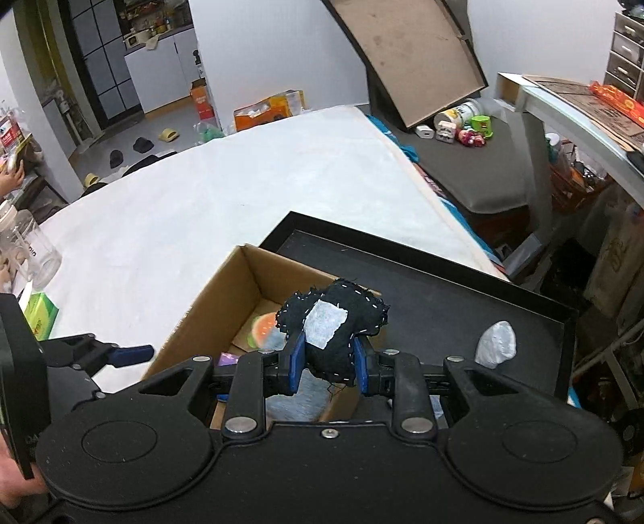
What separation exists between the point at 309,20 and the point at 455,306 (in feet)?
4.982

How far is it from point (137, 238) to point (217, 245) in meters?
0.189

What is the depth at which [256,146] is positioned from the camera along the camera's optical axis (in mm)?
608

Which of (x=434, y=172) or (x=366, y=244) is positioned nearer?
(x=366, y=244)

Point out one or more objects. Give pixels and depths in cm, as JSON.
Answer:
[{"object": "black stitched plush toy", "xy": [334, 327], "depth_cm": 12.9}]

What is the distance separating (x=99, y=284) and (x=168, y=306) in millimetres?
183

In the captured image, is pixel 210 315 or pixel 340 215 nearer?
pixel 210 315

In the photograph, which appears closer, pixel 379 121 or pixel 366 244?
pixel 366 244

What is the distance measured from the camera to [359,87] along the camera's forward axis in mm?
1471

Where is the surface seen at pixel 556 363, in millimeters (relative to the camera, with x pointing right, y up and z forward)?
(262, -112, 261)

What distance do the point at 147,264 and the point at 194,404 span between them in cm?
44.3

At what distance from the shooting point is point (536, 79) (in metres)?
0.248

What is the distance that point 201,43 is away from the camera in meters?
1.050

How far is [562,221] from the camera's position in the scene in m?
0.520

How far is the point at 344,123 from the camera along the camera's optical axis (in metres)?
0.623

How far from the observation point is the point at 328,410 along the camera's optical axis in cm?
18.9

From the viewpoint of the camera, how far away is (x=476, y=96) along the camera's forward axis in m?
0.685

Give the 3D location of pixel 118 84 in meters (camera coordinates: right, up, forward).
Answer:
(-2.113, 1.822, 2.006)
